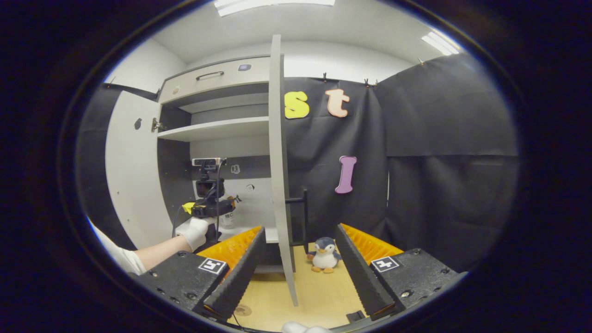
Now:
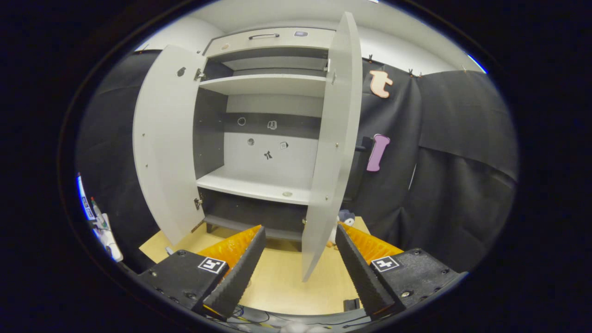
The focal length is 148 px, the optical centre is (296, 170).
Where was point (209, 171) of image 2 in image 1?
[185, 220]
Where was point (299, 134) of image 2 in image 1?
[263, 175]
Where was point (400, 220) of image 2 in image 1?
[388, 230]
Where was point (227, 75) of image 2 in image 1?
[183, 121]
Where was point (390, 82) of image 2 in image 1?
[347, 99]
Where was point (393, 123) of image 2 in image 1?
[357, 140]
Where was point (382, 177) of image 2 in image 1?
[357, 195]
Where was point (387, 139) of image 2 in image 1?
[354, 159]
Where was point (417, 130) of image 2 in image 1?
[383, 141]
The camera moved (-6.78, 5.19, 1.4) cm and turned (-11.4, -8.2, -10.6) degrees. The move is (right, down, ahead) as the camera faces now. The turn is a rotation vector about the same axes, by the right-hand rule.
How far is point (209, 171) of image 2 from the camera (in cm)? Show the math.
Same point in image 1: (185, 220)
Lens distortion: too large to triangulate
Estimated depth ≈ 62.7 cm
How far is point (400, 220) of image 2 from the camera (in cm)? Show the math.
Same point in image 1: (388, 230)
Lens distortion: too large to triangulate
Estimated depth ≈ 97.1 cm
